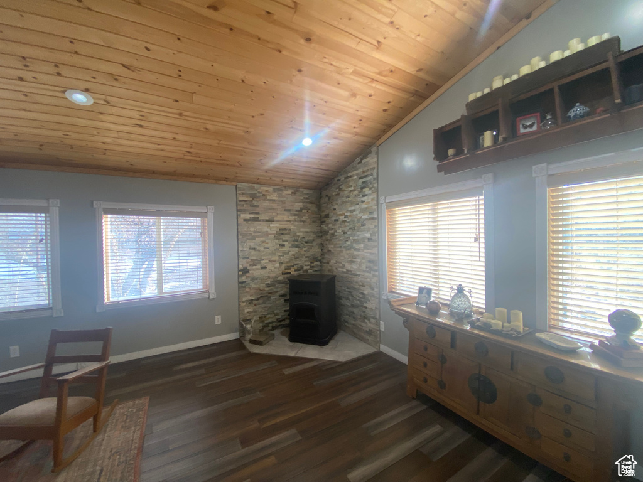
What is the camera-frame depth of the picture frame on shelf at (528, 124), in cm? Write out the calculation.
Edge pixels: (516, 126), (540, 121)
Actual size parallel to the image plane: about 17.2 cm
Apparent size = sqrt((540 - 516)^2 + (126 - 121)^2) = 25 px
Focal length: about 250 px
Distance = focal length * actual size / apparent size = 250 * 17.2 / 25 = 172.0 cm
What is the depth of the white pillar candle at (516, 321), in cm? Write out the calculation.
Edge pixels: (515, 309), (517, 332)
Actual size parallel to the image plane: about 15.6 cm
Apparent size = sqrt((517 - 515)^2 + (332 - 309)^2) = 23 px
Distance = focal length * actual size / apparent size = 250 * 15.6 / 23 = 169.6 cm
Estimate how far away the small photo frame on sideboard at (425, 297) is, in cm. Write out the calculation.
Edge pixels: (424, 286), (424, 306)
Actual size parallel to the image plane: about 19.3 cm
Apparent size = 306 - 286 = 20 px
Distance = focal length * actual size / apparent size = 250 * 19.3 / 20 = 241.2 cm
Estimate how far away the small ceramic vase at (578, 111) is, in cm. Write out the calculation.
Edge pixels: (566, 115), (589, 109)
Actual size parallel to the image plane: about 14.1 cm
Apparent size = sqrt((589 - 566)^2 + (115 - 109)^2) = 24 px
Distance = focal length * actual size / apparent size = 250 * 14.1 / 24 = 146.9 cm
